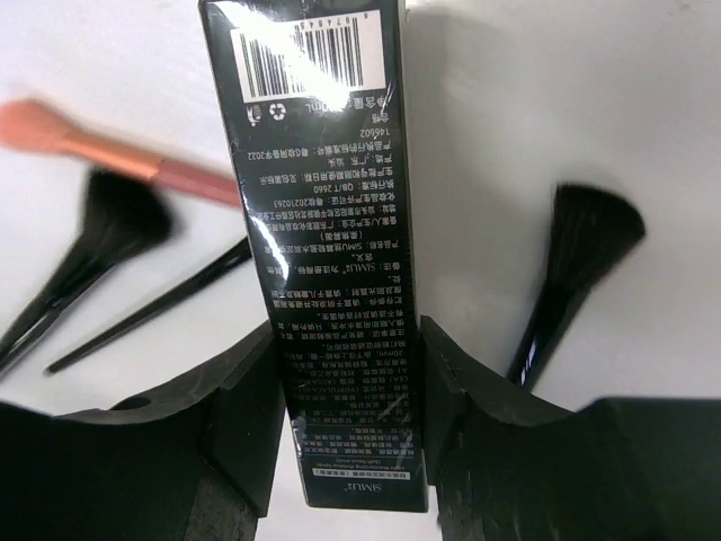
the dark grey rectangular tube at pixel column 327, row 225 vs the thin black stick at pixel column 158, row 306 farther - the thin black stick
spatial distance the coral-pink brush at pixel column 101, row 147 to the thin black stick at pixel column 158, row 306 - 6.9cm
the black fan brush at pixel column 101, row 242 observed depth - 17.3cm
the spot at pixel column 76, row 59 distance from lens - 15.4cm
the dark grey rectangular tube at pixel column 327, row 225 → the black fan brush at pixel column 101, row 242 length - 11.5cm
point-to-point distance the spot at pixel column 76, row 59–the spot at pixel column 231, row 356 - 12.9cm
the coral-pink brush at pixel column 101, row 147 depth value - 16.2cm
